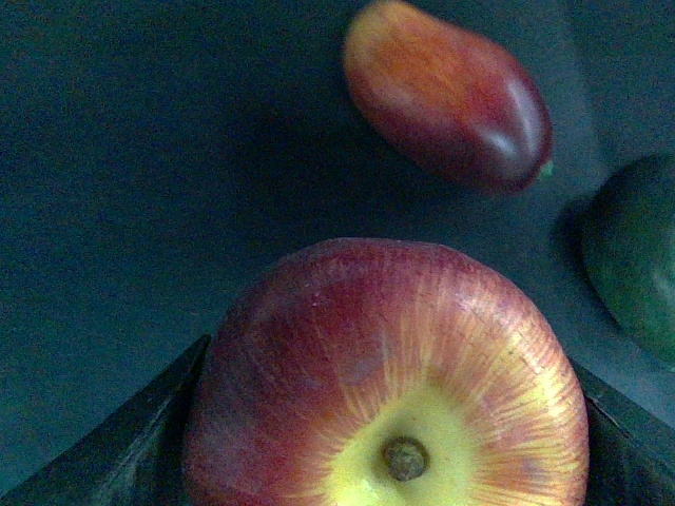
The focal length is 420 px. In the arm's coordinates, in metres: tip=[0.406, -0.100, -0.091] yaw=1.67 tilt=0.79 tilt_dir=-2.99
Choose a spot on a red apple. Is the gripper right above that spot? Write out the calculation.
Red apple: at (385, 369)
Where the gripper would land: (370, 352)
Error right in the image ≈ 0.001 m
Error up in the image ≈ -0.004 m
Image right, in the arm's axes = (cos(yaw), sin(yaw)) = (cos(1.67), sin(1.67)) = (-0.099, 0.995)
Image up, in the arm's axes = (-sin(yaw), cos(yaw)) = (-0.995, -0.099)
Move = error right · image right + error up · image up = 0.001 · (-0.099, 0.995) + (-0.004) · (-0.995, -0.099) = (0.004, 0.001) m
Goal = tip + move = (0.406, -0.100) + (0.004, 0.001) = (0.410, -0.099) m
Length of the move = √(0.004² + 0.001²) = 0.004 m
Lined up (within 0.02 m)? 0.004 < 0.02, so yes
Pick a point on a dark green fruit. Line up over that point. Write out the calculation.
Dark green fruit: at (633, 253)
Where the gripper would land: (370, 352)
Error right in the image ≈ 0.114 m
Error up in the image ≈ 0.045 m
Image right, in the arm's axes = (cos(yaw), sin(yaw)) = (cos(1.67), sin(1.67)) = (-0.099, 0.995)
Image up, in the arm's axes = (-sin(yaw), cos(yaw)) = (-0.995, -0.099)
Move = error right · image right + error up · image up = 0.114 · (-0.099, 0.995) + 0.045 · (-0.995, -0.099) = (-0.056, 0.109) m
Goal = tip + move = (0.406, -0.100) + (-0.056, 0.109) = (0.350, 0.009) m
Length of the move = √((-0.056)² + 0.109²) = 0.123 m
Lined up to begin with (within 0.02 m)? 0.123 ≥ 0.02, so no
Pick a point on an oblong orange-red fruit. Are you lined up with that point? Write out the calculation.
Oblong orange-red fruit: at (448, 95)
Where the gripper would land: (370, 352)
Error right in the image ≈ 0.035 m
Error up in the image ≈ 0.109 m
Image right, in the arm's axes = (cos(yaw), sin(yaw)) = (cos(1.67), sin(1.67)) = (-0.099, 0.995)
Image up, in the arm's axes = (-sin(yaw), cos(yaw)) = (-0.995, -0.099)
Move = error right · image right + error up · image up = 0.035 · (-0.099, 0.995) + 0.109 · (-0.995, -0.099) = (-0.112, 0.024) m
Goal = tip + move = (0.406, -0.100) + (-0.112, 0.024) = (0.294, -0.076) m
Length of the move = √((-0.112)² + 0.024²) = 0.115 m
Lined up (within 0.02 m)? 0.115 ≥ 0.02, so no
